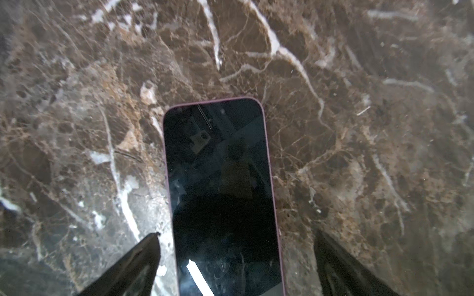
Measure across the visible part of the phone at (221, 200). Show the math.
True span ≈ 7.3 cm
Edges: (170, 206), (272, 195)
Span in pixels = √((272 − 170)² + (206 − 195)²) = 103 px
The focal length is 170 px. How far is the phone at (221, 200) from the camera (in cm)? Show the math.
Depth = focal length × true span ÷ span in pixels = 170 × 7.3 ÷ 103 = 12.0 cm
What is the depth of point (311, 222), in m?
0.122
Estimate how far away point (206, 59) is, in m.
0.126
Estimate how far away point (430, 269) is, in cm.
12.3
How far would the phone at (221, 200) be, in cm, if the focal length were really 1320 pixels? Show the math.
Depth = focal length × true span ÷ span in pixels = 1320 × 7.3 ÷ 103 = 93.6 cm
